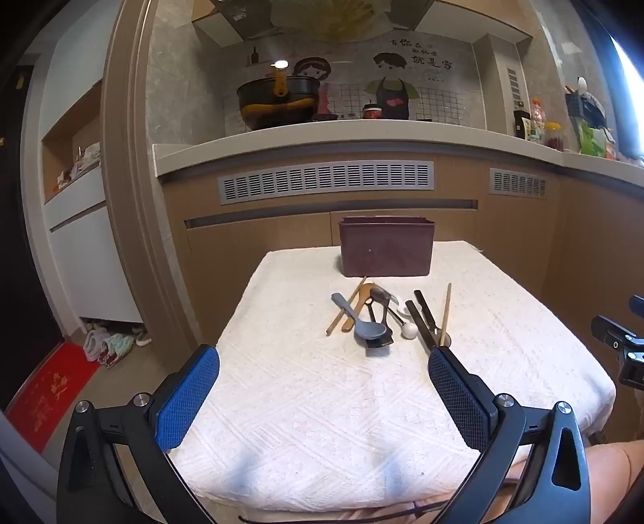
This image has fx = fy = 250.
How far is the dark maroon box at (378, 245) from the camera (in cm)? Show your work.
Physical size: about 17.8 cm
Opposite edges: (340, 246), (432, 245)
Size in pixels = sqrt((432 - 340)^2 + (246 - 245)^2) = 92 px
Depth = focal length * physical size / size in pixels = 250 * 17.8 / 92 = 48.4 cm
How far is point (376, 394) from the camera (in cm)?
23.4
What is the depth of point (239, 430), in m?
0.198
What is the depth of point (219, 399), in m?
0.234
